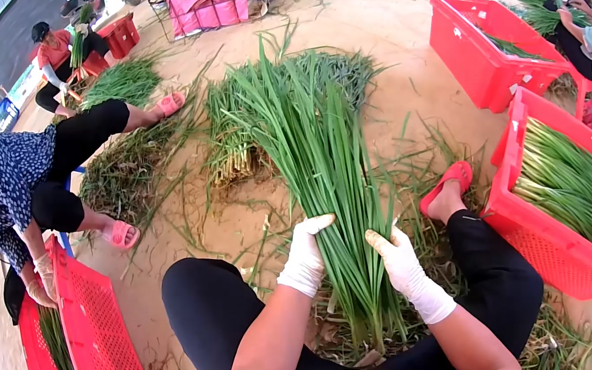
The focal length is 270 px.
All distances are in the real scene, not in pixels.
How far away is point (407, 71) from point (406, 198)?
0.64m

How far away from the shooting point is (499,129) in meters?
0.86

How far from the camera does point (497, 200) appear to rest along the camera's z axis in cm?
45.6

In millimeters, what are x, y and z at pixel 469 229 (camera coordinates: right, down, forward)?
(389, 97, 519)

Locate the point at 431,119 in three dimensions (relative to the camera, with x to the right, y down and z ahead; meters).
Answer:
(0.496, -0.255, 0.906)

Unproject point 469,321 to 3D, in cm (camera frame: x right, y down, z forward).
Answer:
(24.3, 19.6, 29.6)

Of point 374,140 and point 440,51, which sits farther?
point 440,51

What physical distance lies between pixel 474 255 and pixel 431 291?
0.696 feet

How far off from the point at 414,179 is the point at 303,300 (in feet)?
1.94

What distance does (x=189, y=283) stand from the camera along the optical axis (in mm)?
386

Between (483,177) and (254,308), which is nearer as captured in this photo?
(254,308)

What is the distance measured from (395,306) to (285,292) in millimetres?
204

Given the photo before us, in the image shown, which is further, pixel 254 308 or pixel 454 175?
pixel 454 175

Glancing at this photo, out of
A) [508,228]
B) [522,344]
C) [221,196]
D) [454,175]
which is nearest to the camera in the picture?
[522,344]

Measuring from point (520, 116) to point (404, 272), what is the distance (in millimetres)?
529

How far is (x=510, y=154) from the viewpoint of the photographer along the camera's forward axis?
0.46 meters

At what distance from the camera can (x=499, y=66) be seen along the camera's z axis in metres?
0.68

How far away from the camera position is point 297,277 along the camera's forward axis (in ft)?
1.31

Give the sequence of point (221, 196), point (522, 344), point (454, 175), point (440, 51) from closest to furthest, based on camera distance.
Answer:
point (522, 344)
point (454, 175)
point (221, 196)
point (440, 51)

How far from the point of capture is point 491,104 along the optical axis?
0.86m

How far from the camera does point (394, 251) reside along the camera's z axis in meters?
0.37

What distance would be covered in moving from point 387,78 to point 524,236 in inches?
32.80

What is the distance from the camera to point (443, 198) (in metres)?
0.68
